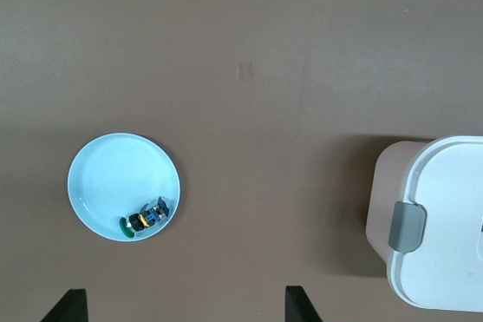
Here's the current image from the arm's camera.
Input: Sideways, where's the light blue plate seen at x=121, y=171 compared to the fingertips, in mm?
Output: The lateral shift required before the jaws line up with the light blue plate seen at x=121, y=171 is 140 mm to the left.
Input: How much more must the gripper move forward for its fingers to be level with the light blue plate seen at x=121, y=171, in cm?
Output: The gripper's remaining advance to be level with the light blue plate seen at x=121, y=171 is 40.8 cm.
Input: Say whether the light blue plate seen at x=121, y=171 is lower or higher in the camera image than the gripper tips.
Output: In the camera image, the light blue plate seen at x=121, y=171 appears higher than the gripper tips.
